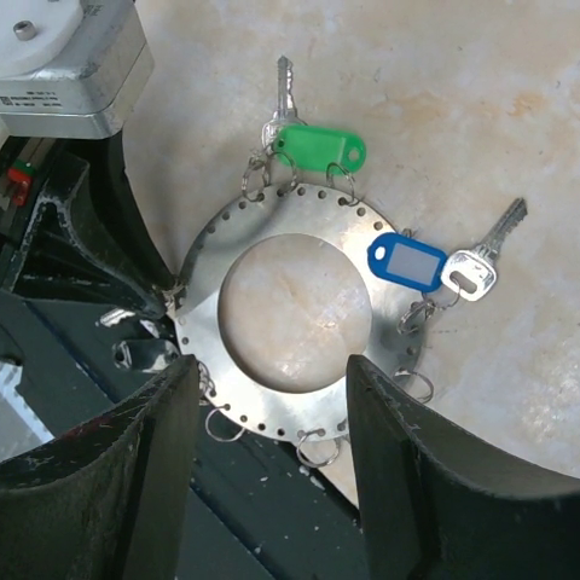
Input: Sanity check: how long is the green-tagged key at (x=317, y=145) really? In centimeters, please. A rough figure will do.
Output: 5 cm
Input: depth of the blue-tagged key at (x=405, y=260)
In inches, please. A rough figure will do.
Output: 10 in
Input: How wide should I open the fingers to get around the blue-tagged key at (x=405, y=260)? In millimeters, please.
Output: 22 mm
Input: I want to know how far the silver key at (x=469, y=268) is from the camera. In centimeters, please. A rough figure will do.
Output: 25 cm
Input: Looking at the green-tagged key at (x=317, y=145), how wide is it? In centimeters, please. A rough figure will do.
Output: 2 cm
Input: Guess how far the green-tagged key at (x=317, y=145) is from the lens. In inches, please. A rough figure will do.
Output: 11 in
